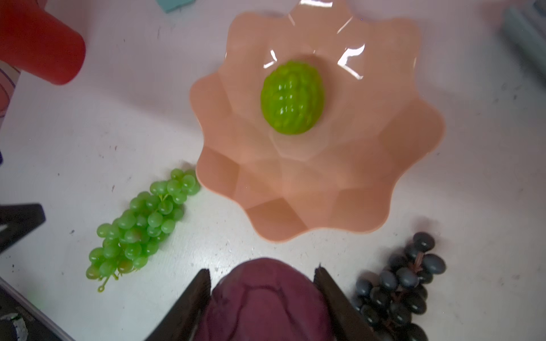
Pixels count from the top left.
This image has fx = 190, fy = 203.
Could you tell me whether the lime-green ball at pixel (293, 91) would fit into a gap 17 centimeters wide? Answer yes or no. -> yes
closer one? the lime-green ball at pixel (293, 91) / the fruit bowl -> the lime-green ball
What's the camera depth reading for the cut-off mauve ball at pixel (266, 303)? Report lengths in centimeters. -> approximately 6.6 centimeters
